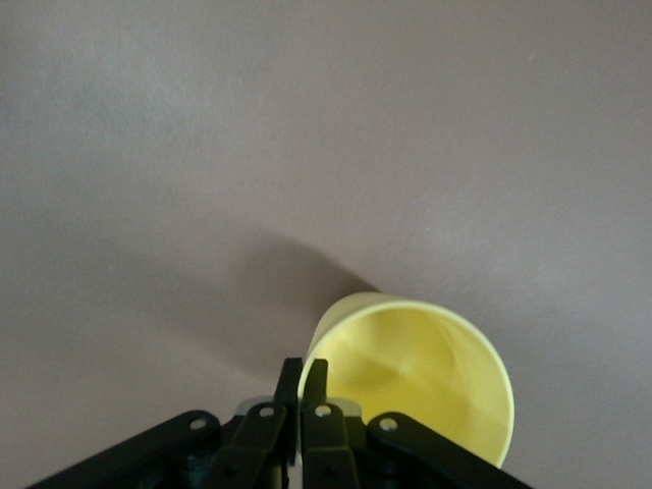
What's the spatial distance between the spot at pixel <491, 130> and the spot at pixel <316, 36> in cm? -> 10.3
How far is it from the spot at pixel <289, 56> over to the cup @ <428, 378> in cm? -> 17.6
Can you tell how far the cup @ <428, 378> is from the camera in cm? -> 19.7
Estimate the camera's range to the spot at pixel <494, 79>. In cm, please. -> 20.5
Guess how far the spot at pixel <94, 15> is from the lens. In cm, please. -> 18.9
